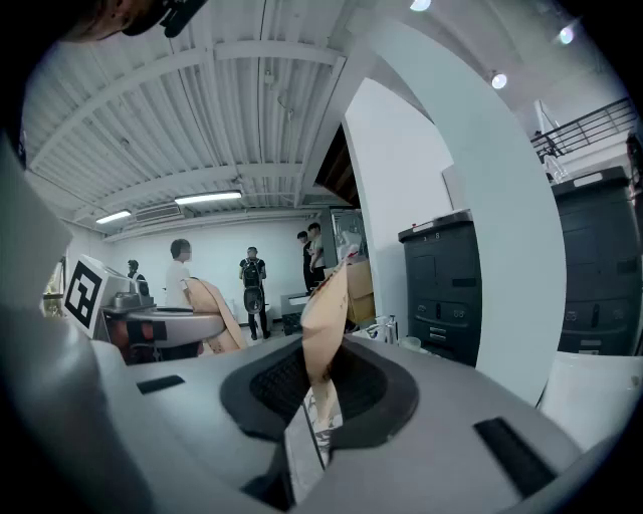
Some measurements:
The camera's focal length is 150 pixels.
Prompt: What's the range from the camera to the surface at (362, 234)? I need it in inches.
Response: 81.6 inches

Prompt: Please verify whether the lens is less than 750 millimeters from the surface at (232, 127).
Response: no

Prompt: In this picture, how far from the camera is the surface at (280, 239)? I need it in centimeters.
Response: 358.8 centimeters

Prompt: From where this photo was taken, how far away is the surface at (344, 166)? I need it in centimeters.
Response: 216.4 centimeters

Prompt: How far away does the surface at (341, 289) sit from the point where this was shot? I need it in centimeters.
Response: 8.6 centimeters

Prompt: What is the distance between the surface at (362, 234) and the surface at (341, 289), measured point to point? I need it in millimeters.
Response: 2089 millimeters

